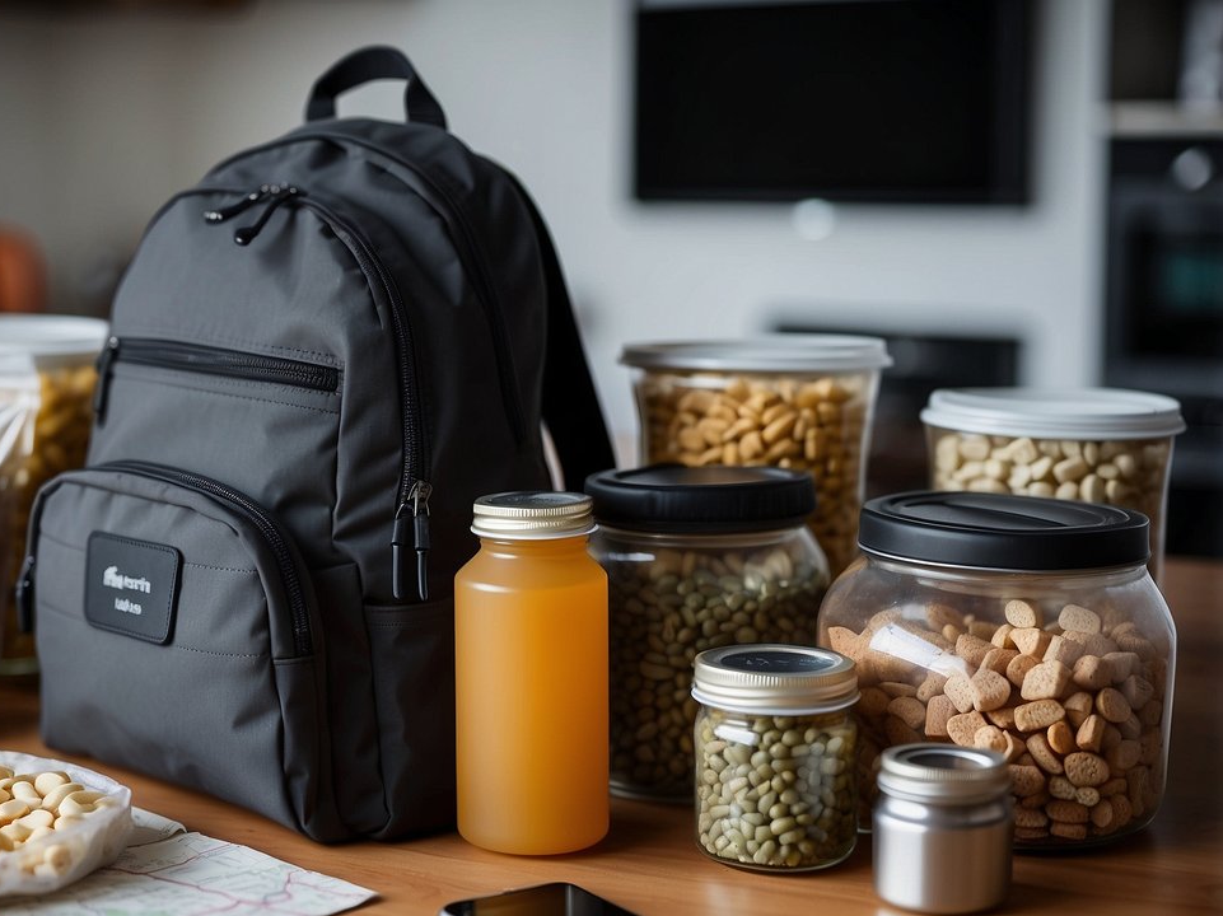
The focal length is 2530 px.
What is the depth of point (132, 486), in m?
1.295
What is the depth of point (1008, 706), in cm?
115.4
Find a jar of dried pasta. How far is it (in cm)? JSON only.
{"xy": [54, 419], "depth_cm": 147.8}
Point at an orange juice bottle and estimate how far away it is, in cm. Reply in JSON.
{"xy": [530, 678], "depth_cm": 117.5}
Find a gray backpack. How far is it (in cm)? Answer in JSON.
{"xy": [308, 468], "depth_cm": 122.6}
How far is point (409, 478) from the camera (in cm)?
121.0
